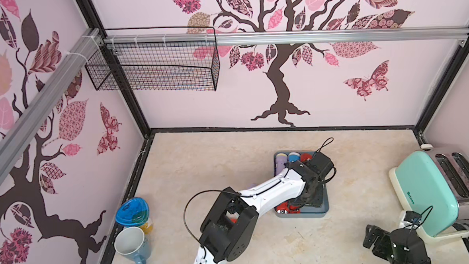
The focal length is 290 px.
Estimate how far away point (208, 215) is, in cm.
60.0
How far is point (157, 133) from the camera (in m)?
1.244
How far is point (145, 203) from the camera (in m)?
0.901
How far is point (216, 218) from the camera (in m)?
0.589
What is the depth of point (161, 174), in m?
1.095
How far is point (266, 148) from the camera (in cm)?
116.9
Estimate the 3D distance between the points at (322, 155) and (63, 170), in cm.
70.5
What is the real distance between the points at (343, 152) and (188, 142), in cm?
63.8
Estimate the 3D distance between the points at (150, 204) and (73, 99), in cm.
41.5
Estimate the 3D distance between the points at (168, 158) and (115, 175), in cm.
19.7
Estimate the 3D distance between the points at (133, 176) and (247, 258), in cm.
58.8
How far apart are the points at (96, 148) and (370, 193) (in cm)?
94.7
